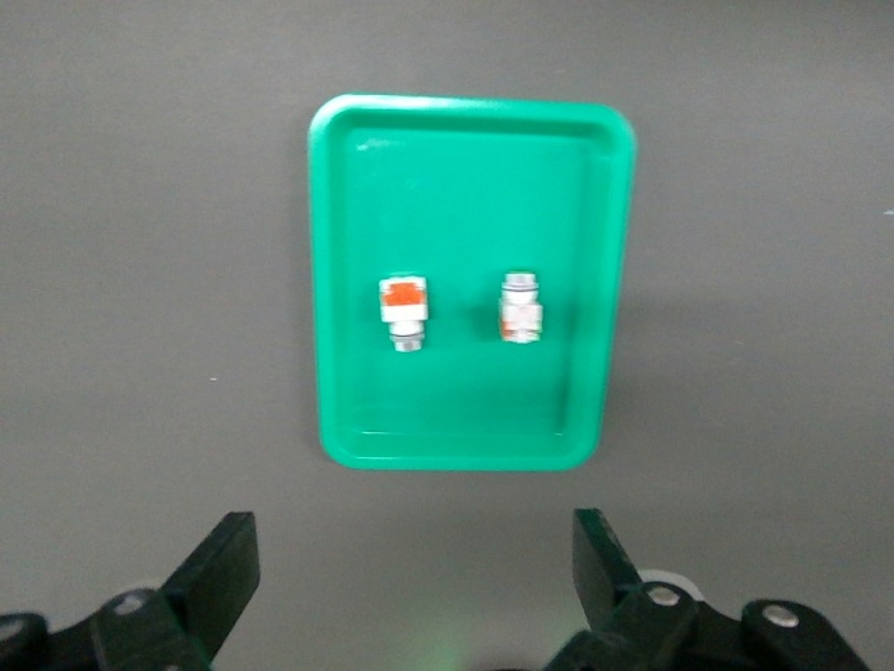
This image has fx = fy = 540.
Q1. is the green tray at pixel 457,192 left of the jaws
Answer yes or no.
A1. no

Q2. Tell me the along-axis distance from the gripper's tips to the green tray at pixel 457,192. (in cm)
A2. 32.3 cm

